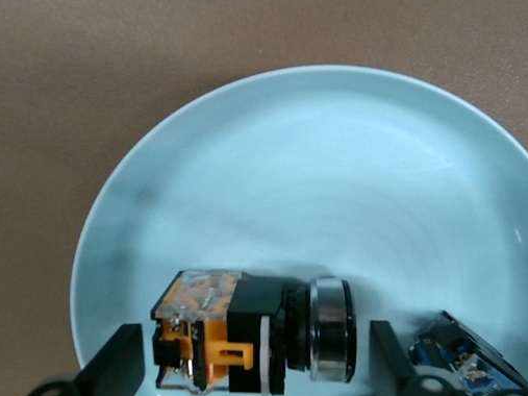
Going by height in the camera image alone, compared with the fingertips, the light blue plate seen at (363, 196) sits higher.
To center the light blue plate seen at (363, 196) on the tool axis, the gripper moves 0.041 m right and 0.056 m up.
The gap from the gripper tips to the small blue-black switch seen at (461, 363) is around 0.077 m.
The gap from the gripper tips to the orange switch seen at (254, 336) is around 0.037 m.
